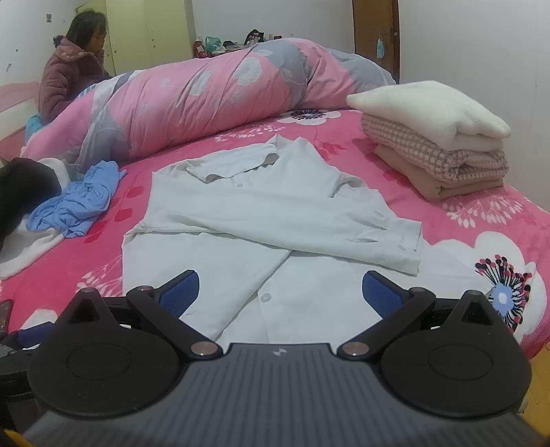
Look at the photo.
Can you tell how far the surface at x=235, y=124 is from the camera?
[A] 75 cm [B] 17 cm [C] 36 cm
A
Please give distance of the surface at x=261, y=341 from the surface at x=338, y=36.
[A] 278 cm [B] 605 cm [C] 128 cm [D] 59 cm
A
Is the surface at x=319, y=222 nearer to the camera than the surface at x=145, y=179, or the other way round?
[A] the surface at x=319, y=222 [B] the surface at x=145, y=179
A
